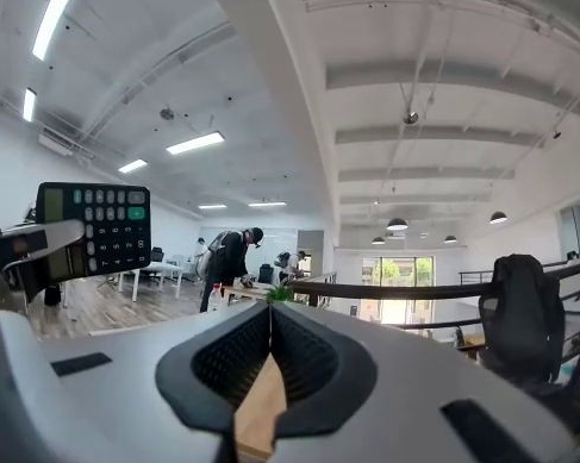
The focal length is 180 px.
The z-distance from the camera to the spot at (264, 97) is 2.5 metres.
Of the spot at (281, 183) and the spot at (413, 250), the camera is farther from the spot at (413, 250).
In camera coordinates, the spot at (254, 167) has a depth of 4.8 metres.
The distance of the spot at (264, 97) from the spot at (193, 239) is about 6.3 metres.
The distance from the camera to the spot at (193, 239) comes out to 6.9 metres.
